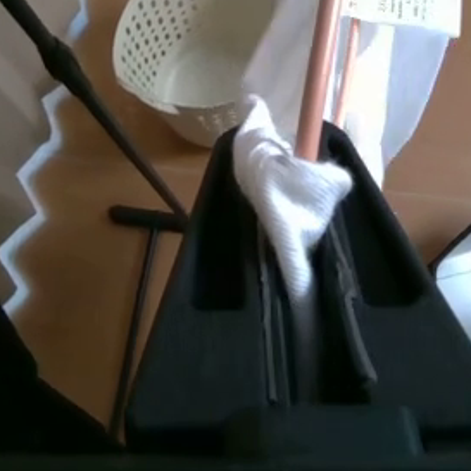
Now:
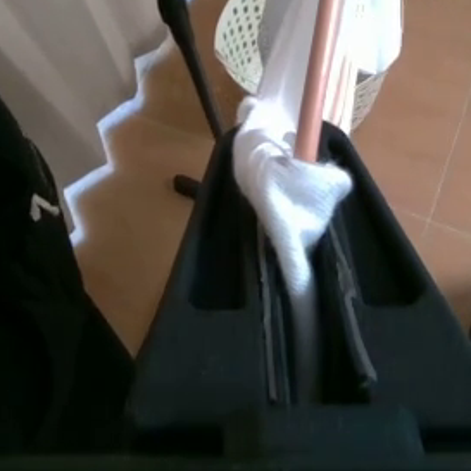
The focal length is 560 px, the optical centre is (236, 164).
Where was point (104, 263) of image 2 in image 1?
[55, 316]
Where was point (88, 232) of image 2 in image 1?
[31, 286]
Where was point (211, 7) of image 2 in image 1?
[105, 30]
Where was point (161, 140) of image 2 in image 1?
[86, 174]
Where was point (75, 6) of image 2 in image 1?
out of view
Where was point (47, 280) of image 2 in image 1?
out of view
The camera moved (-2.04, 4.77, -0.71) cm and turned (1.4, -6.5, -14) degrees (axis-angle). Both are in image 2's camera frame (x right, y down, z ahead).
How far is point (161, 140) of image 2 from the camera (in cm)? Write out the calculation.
Match in image 1: (86, 174)
Lens distortion: small
Without the rotation = (86, 174) rotated by (-1.4, 6.5, 14) degrees = (152, 159)
Disparity in y = 159 - 140 = 19 px
Pixels from centre = 159 - 164 = -5 px
Depth = (focal length * move down - pixels from centre * move ahead) / disparity = (560 * 4.77 - (-5) * (-0.71)) / 19 = (2671.2 - 3.55) / 19 = 2667.65 / 19 = 140.4 cm
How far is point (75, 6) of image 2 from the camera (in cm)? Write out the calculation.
Match in image 1: out of view, so can't triangulate
Depth ≈ 104.4 cm
